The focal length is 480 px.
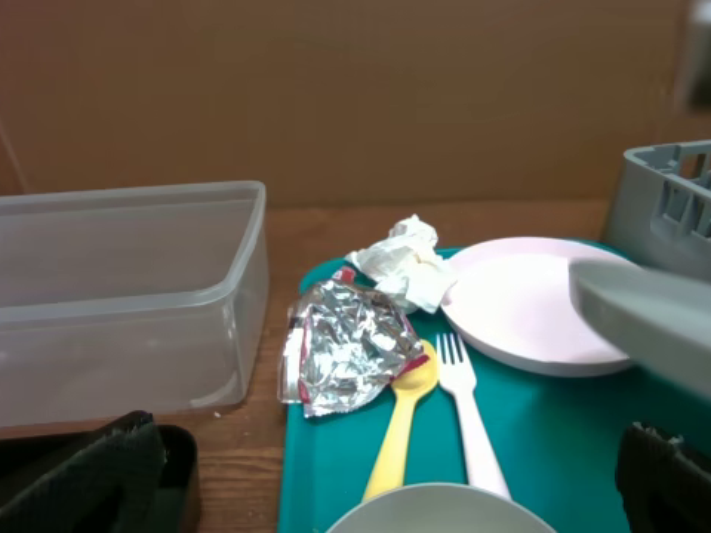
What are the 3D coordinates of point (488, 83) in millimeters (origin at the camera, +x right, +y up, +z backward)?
(152, 210, -541)

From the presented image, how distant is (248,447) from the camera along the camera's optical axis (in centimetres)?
30.1

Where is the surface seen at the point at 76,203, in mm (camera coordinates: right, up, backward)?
(-233, 53, -420)

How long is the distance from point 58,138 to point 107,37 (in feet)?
0.475

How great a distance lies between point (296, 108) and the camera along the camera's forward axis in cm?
57.0

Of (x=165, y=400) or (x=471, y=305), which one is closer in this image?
(x=165, y=400)

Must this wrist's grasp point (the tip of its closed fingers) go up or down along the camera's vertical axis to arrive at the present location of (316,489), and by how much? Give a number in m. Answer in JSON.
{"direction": "down", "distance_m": 0.090}

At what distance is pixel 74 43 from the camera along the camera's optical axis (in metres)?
0.550

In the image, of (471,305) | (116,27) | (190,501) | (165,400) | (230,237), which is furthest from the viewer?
(116,27)

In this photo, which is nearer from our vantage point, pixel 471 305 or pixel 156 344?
pixel 156 344

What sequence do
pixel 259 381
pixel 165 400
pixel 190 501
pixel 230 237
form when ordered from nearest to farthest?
pixel 190 501 → pixel 165 400 → pixel 259 381 → pixel 230 237

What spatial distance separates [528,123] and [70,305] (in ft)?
1.642

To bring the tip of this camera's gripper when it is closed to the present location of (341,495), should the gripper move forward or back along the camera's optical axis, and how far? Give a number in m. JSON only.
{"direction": "forward", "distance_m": 0.169}

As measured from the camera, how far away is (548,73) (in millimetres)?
530

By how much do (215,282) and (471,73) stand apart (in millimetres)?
359

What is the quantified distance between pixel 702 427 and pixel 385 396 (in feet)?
0.656

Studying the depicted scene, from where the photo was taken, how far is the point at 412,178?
604 millimetres

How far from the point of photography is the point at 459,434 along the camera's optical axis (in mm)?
289

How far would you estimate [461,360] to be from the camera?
340 mm

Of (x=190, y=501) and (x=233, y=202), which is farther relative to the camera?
(x=233, y=202)

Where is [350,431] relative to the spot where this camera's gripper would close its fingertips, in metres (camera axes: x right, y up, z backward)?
(-0.009, -0.069, -0.206)

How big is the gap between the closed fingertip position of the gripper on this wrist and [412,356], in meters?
0.217

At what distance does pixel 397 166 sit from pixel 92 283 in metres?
0.353

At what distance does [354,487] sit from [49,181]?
0.585 metres

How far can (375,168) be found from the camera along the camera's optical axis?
60.0 cm

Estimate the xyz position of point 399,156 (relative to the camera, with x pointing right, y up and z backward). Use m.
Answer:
(0.055, 0.136, -0.590)

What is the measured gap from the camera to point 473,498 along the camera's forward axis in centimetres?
20.5
